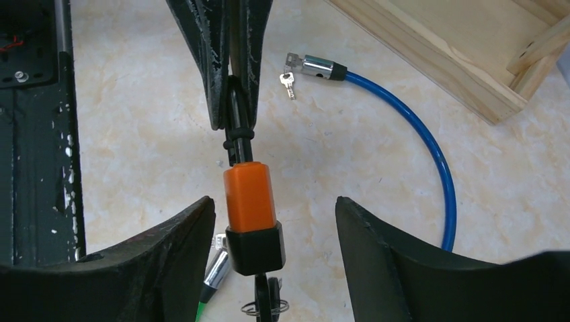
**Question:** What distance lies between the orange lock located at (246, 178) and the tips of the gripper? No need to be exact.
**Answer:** 3 cm from the fingertips.

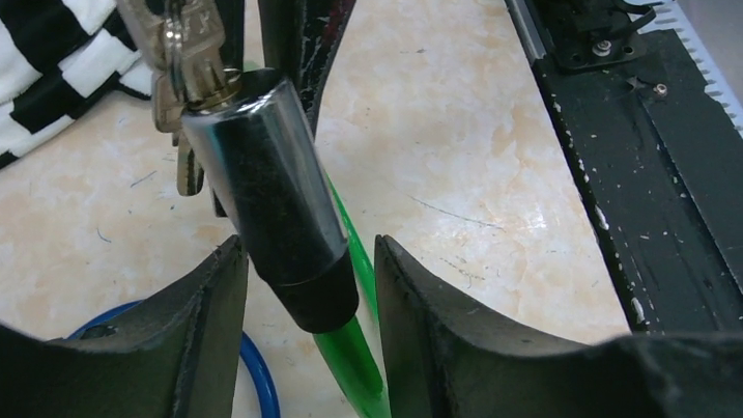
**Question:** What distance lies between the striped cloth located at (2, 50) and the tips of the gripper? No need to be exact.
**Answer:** 40 cm from the fingertips.

